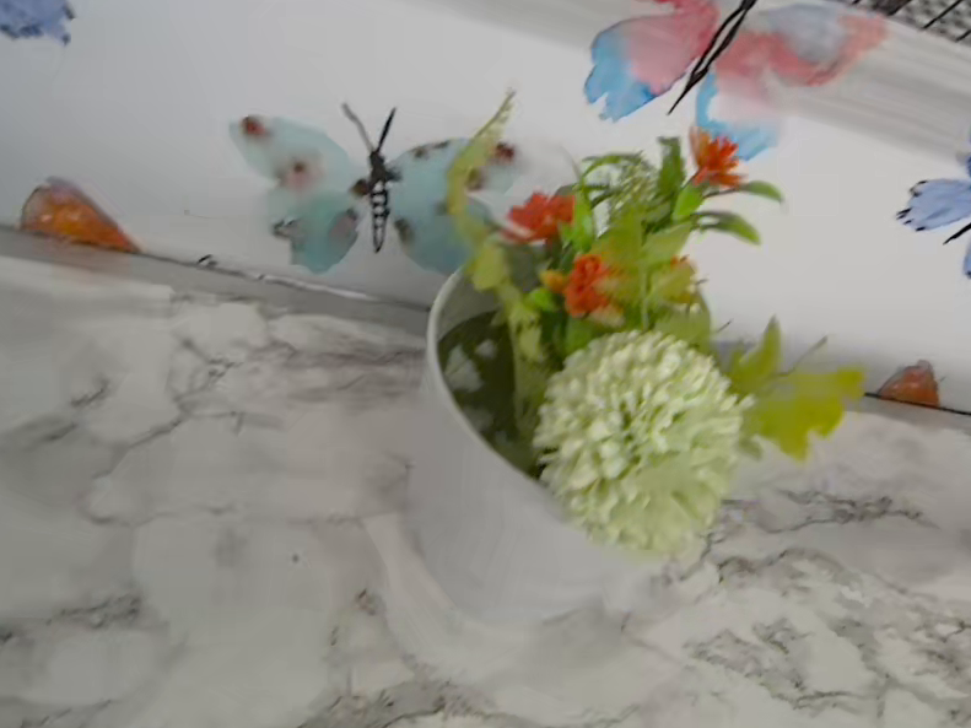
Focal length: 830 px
Prompt: What's the grasp width for the pale pompom bloom (cm)?
Response: About 6.1 cm.

Prompt: Depth reading at the white pot (cm)?
Response: About 30.8 cm.

Prompt: Camera-to-pale pompom bloom range (cm)?
Response: About 24.5 cm.

